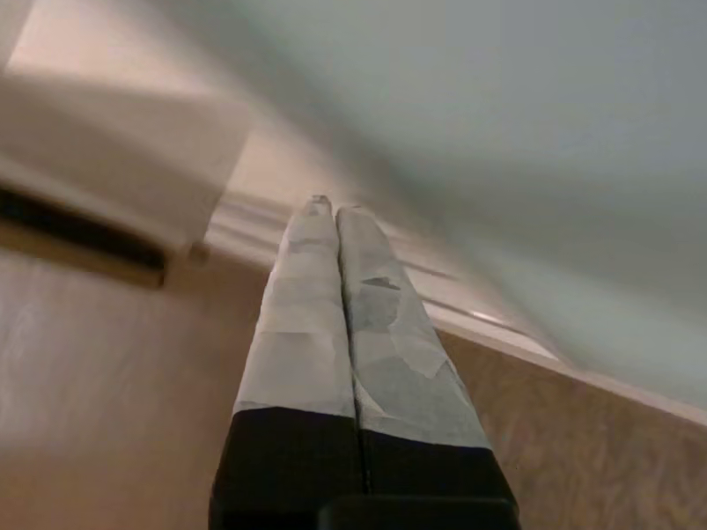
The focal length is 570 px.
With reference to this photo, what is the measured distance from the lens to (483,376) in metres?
0.85

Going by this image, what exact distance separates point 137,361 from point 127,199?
1.338ft

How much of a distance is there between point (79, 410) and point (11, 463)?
0.24 meters

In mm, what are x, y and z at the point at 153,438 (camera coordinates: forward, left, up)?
(1052, 385, -334)

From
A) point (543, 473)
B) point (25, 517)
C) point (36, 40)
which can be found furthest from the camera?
point (25, 517)

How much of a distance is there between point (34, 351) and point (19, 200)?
0.52 metres

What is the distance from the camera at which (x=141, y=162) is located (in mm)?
849

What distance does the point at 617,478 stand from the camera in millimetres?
769

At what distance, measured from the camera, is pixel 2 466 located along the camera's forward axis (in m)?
1.20

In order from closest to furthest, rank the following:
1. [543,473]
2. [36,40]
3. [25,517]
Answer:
[36,40], [543,473], [25,517]

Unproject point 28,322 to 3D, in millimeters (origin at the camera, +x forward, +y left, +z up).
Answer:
(1263, 775, -139)

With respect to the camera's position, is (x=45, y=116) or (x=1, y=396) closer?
(x=45, y=116)

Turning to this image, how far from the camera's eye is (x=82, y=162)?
759 mm

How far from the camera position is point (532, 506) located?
798 millimetres

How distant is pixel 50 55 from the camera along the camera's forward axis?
0.57 m

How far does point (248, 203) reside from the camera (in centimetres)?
99.7

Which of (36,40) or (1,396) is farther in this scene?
(1,396)

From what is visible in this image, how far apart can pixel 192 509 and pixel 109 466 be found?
0.724 ft

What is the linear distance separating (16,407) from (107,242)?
0.52 metres

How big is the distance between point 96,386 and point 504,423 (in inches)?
31.80

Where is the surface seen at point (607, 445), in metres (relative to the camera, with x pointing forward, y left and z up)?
(0.780, -0.324, -0.233)

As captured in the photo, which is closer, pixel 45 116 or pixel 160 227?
pixel 45 116

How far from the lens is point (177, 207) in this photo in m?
0.94
